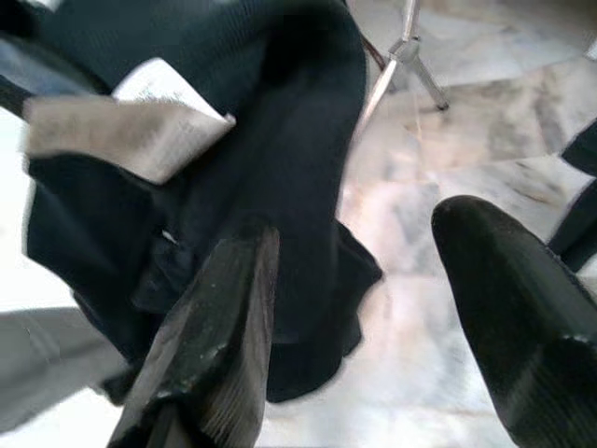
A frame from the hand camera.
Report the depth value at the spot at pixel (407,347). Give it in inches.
The spot at pixel (407,347) sits about 30.3 in away.

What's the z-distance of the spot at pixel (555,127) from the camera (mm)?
It's roughly 978 mm from the lens.

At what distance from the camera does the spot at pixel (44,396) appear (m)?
Estimated at 0.311 m.

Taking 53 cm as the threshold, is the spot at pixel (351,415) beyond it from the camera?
yes

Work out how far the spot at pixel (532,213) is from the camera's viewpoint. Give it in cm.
It's about 87.5 cm away.

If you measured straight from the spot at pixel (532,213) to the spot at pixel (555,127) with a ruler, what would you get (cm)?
Best guess: 27.8 cm.

